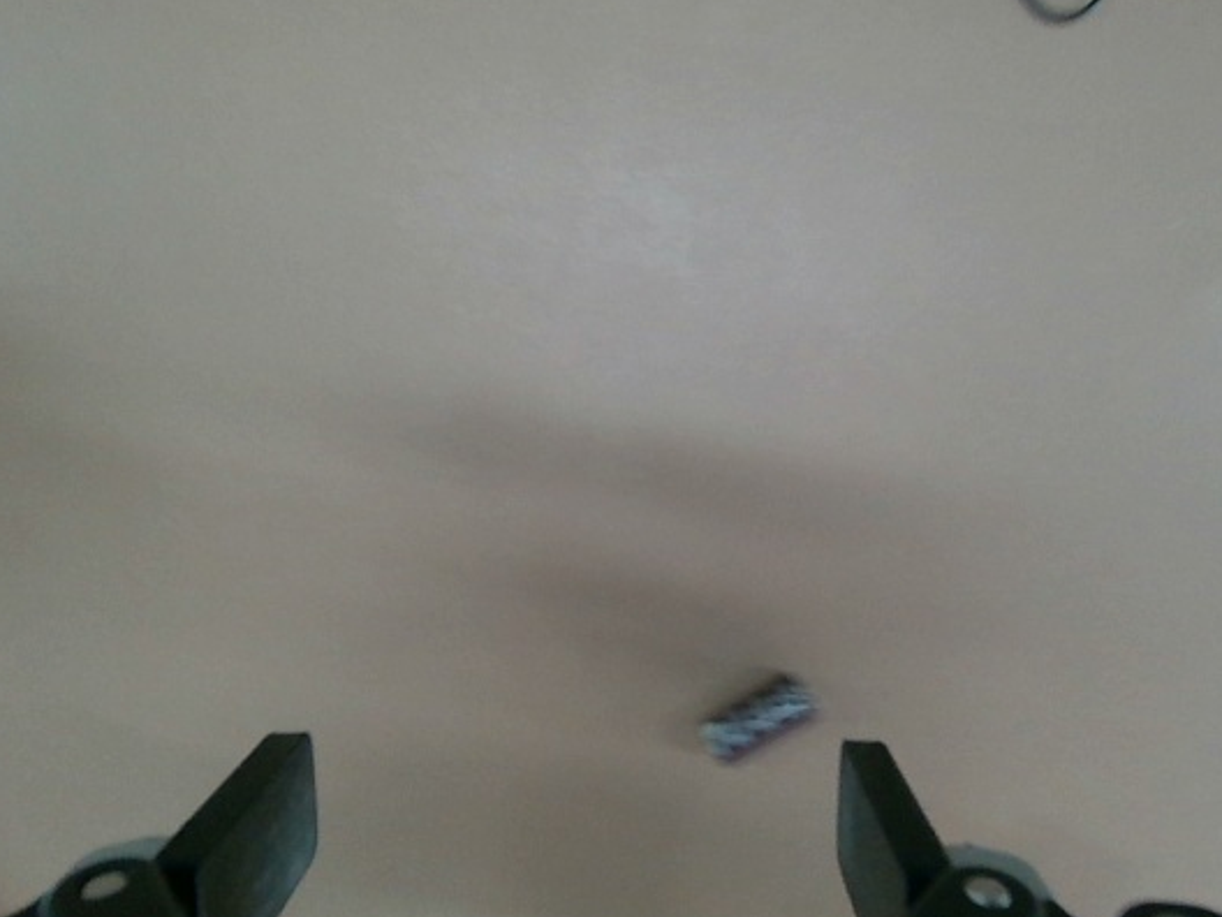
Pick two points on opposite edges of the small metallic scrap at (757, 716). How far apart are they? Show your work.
True size ≈ 6.5 cm
Endpoints: (707, 745), (806, 689)
Size in the image = √((806 - 707)² + (745 - 689)²) = 114 px
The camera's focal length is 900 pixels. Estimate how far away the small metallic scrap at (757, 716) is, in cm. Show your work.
Distance from the camera = focal length × true size / size in the image = 900 × 6.5 / 114 = 51.3 cm
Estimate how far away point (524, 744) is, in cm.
54.5
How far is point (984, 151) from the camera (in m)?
0.495
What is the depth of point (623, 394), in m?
0.517
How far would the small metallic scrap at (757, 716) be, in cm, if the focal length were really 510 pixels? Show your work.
Distance from the camera = focal length × true size / size in the image = 510 × 6.5 / 114 = 29.1 cm
